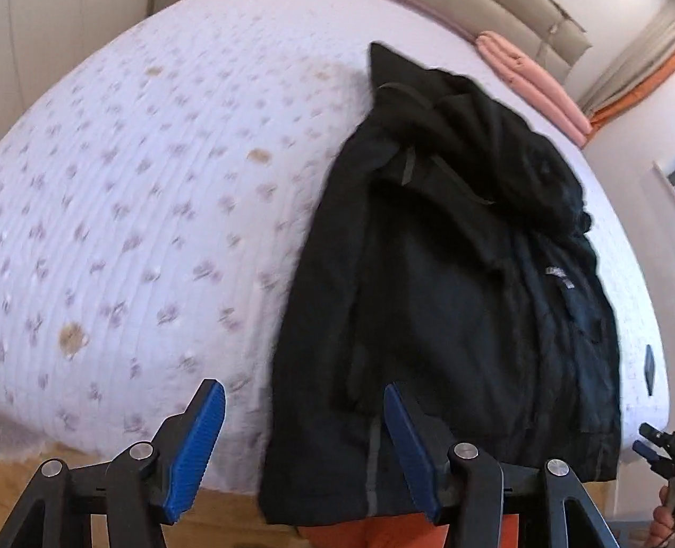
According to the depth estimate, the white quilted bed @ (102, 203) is 21 cm from the camera.
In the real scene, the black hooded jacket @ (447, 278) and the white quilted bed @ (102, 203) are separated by 29 cm, point to point.
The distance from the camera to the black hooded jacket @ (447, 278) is 26 cm.
